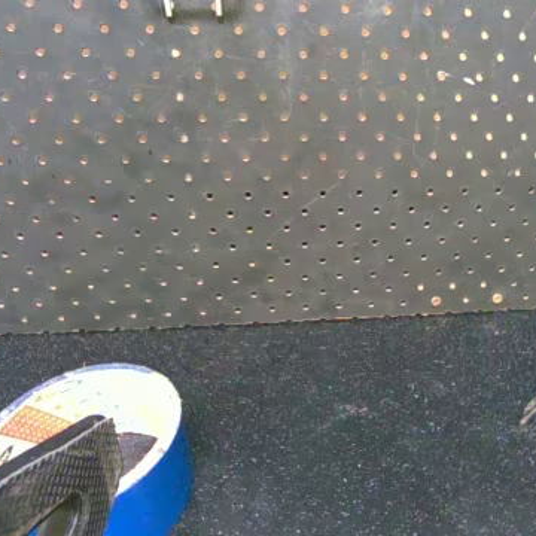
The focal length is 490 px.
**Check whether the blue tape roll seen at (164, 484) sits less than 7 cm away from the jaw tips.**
Nope

